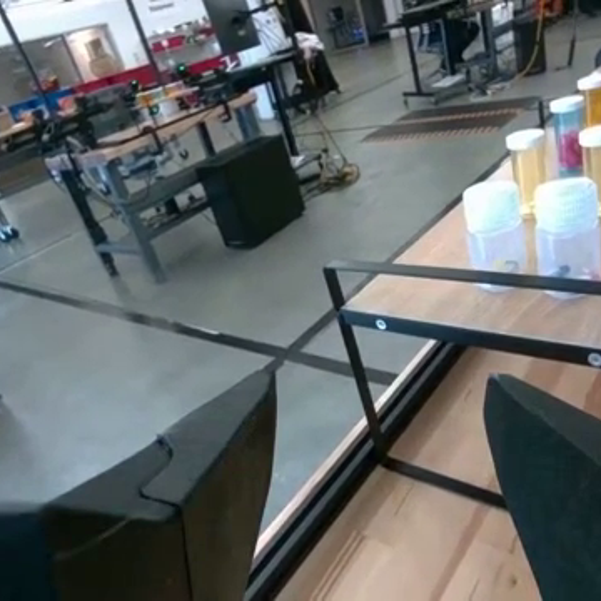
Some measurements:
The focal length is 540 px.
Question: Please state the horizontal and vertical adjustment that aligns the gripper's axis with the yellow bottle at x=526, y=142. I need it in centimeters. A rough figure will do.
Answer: Right: 12 centimeters, up: 3 centimeters.

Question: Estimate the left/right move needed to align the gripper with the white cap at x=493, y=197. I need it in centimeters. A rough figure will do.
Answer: Right: 7 centimeters.

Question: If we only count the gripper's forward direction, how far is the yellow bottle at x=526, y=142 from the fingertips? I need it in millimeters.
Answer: 300 millimeters.

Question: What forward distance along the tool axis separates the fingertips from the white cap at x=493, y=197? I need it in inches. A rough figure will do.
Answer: 8 inches.

